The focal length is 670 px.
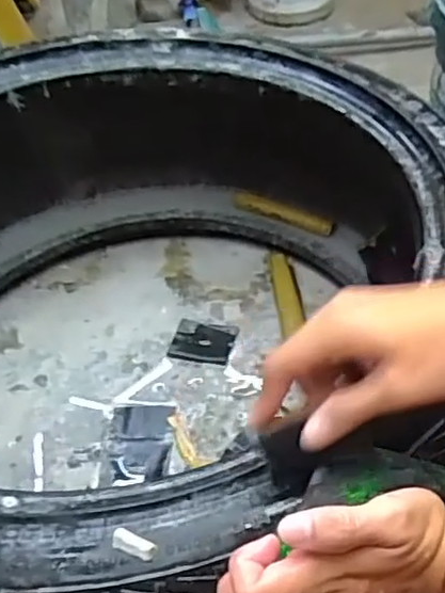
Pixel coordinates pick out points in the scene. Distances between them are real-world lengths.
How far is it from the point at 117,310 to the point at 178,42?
1.015 ft

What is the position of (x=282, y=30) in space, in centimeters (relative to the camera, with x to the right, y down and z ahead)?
(12.0, -49.0, 135.2)

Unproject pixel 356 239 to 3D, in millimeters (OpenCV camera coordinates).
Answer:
(174, -69, 863)

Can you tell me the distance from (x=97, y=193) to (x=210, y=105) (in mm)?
232

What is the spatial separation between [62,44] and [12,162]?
146 mm

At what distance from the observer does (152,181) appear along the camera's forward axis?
3.150ft

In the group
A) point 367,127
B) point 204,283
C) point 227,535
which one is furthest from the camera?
point 204,283

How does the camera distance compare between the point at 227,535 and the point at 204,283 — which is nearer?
the point at 227,535

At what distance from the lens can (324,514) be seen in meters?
0.29

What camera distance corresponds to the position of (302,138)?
77.7cm

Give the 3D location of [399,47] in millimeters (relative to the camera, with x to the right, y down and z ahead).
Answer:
(325, -440, 1265)

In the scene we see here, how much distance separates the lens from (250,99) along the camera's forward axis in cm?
76.8

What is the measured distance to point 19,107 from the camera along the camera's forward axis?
30.33 inches

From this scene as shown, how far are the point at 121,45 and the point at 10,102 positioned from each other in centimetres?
13.2

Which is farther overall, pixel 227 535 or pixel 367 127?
pixel 367 127

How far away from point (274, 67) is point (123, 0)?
0.78 meters

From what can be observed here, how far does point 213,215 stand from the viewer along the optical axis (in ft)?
2.98

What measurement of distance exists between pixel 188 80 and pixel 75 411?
1.240 feet

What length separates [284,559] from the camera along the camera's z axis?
29.9cm

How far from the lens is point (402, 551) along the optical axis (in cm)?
29.4

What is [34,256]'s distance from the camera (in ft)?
2.90

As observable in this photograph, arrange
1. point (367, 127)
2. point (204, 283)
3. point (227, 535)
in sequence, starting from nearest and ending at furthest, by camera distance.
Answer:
point (227, 535) < point (367, 127) < point (204, 283)
